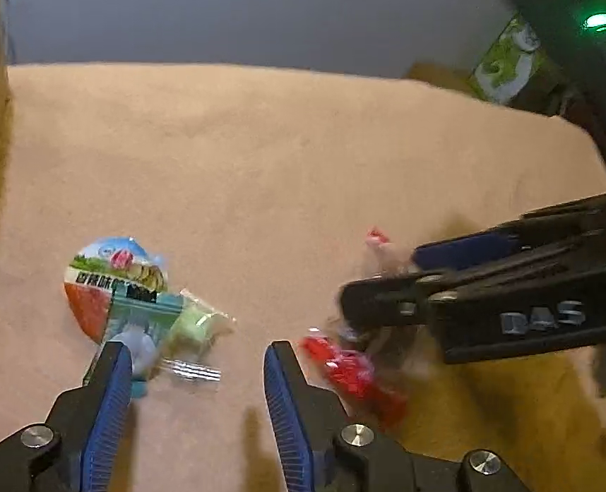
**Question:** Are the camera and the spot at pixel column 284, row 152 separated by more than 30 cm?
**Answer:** no

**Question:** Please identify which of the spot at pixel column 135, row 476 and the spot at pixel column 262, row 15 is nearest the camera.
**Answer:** the spot at pixel column 135, row 476

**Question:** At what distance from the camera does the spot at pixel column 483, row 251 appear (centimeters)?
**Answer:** 19.1 cm

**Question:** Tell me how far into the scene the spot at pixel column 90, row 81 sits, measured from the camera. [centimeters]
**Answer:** 21.5 cm

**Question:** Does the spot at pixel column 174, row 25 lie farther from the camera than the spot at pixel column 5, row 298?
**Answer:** yes

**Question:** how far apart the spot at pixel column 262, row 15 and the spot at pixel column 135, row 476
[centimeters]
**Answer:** 68.2 cm

